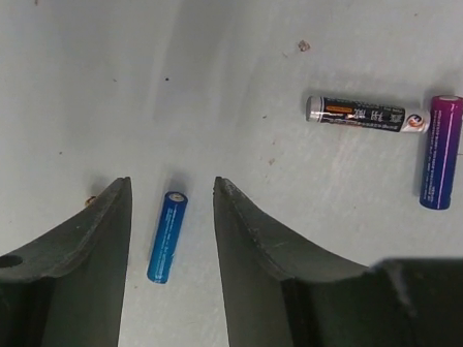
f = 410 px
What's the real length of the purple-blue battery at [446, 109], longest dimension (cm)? about 4.3 cm
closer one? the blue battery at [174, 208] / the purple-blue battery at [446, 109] the purple-blue battery
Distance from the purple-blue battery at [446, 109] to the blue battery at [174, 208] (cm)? about 10.8 cm
